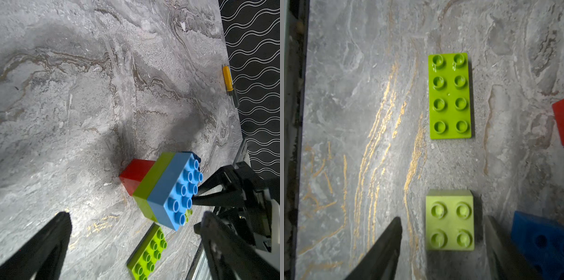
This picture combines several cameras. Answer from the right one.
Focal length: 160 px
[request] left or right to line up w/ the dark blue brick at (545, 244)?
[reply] Right.
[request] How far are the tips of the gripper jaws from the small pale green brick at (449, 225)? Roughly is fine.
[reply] ~0.01 metres.
